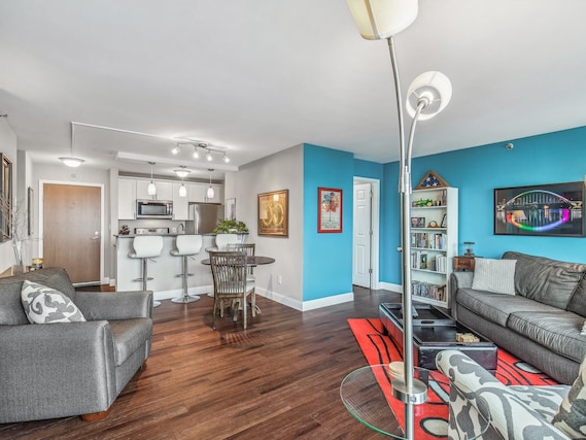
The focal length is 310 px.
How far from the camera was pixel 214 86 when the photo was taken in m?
2.63

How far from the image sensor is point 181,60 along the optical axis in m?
2.23

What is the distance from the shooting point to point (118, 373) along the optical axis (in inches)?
86.6

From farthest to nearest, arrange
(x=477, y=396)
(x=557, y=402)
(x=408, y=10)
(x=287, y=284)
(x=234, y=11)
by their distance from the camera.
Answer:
(x=287, y=284) → (x=234, y=11) → (x=557, y=402) → (x=477, y=396) → (x=408, y=10)

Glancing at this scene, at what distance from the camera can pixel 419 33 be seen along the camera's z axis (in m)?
1.85

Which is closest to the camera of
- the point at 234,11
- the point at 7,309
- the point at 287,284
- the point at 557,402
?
the point at 557,402

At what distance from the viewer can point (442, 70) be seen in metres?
2.30

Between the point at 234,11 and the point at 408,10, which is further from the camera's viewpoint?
the point at 234,11

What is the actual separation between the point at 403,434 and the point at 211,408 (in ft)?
4.98

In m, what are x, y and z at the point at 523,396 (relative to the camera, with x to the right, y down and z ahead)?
(1.09, 0.83, 1.44)

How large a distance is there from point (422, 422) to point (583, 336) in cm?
194

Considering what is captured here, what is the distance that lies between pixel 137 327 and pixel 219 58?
2.08 metres

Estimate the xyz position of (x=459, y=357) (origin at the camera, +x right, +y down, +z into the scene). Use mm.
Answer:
(792, 649, 1455)

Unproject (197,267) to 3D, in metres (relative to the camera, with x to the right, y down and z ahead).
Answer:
(-1.69, 0.84, 5.66)

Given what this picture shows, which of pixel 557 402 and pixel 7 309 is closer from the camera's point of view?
pixel 557 402

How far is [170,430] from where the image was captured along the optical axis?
1.97 meters

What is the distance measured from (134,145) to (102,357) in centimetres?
349

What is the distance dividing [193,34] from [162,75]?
68 centimetres

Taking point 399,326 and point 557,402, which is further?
point 399,326

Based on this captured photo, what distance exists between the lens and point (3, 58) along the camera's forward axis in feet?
7.43

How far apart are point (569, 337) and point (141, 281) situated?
5290mm

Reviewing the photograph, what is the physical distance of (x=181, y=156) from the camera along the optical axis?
17.4 ft

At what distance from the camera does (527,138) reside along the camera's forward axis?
12.9ft
